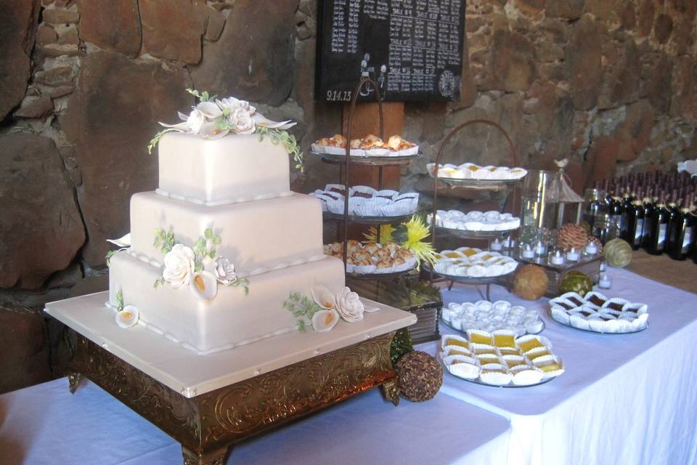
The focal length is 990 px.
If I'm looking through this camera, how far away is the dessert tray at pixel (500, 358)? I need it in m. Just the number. 2.42
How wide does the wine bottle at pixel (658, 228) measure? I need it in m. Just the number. 0.07
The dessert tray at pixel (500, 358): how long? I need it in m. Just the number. 0.30
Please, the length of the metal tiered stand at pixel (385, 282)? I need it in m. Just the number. 0.69
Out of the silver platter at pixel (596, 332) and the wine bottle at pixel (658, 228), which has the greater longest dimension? silver platter
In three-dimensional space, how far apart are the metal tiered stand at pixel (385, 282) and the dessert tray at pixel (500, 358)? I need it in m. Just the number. 0.43
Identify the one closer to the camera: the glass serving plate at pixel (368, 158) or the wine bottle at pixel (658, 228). glass serving plate
